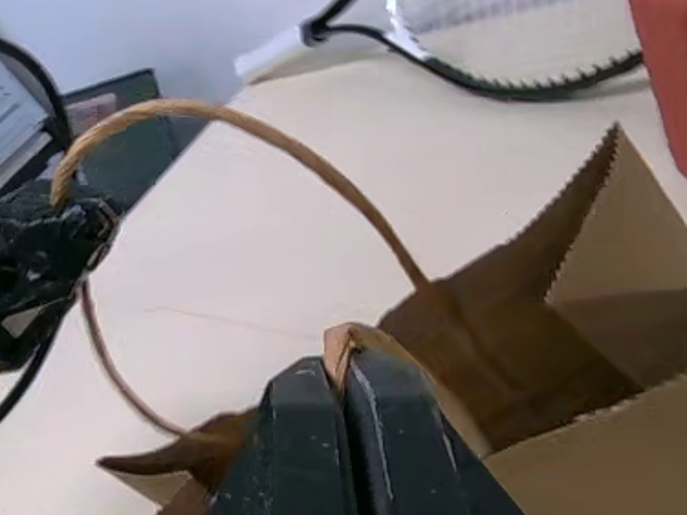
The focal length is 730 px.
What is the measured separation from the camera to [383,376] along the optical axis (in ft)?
0.278

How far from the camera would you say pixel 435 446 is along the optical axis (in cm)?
7.2

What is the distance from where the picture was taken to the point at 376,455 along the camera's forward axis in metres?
0.071

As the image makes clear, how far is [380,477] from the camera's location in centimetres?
6.9

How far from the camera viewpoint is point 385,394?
8.0 centimetres

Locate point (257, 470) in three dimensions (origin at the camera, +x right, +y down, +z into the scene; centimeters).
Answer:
(-0.9, 2.1, 7.0)

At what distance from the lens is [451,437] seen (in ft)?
0.248

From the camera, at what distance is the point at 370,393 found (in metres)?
0.080

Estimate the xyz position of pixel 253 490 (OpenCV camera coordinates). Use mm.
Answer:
(-9, 22, 68)

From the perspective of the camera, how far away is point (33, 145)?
0.828 feet

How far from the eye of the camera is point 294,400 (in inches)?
3.09
